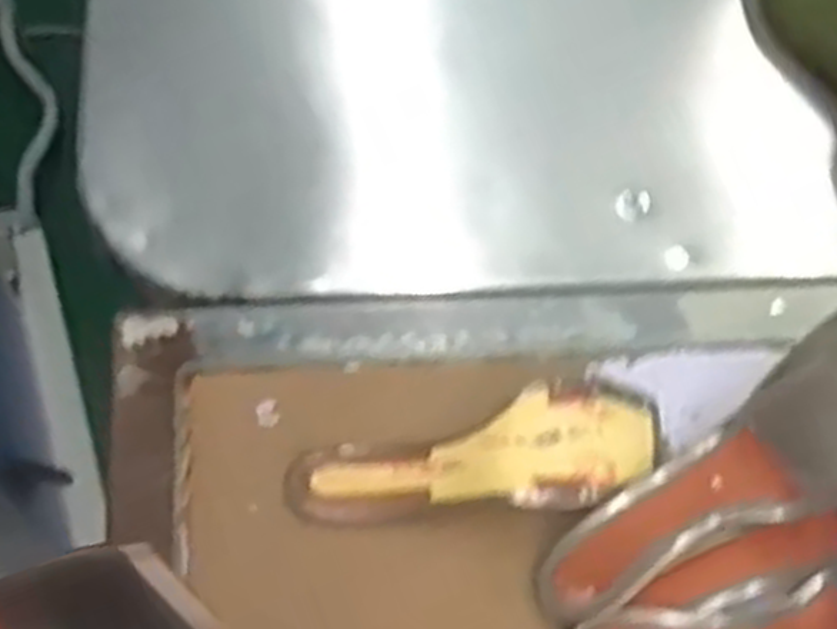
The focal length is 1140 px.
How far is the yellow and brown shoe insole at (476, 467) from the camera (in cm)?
64.4
